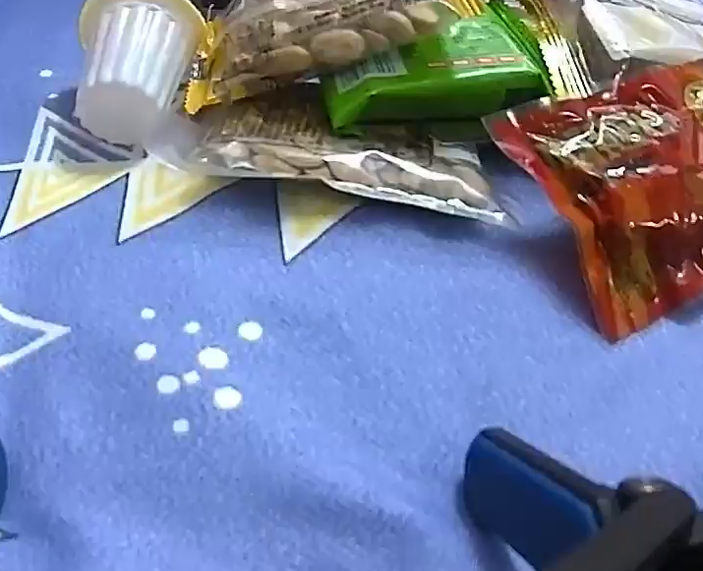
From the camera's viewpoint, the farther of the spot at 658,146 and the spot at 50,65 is the spot at 50,65.
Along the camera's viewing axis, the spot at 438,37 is 0.235 m out.
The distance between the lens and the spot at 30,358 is 0.171 m.
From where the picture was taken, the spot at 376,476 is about 0.161 m away.
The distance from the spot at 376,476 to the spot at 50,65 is 0.223 m.
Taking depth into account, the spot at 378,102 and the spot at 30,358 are 0.130 m apart.
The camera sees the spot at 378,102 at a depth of 0.227 m.
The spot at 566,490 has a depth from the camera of 0.109 m.
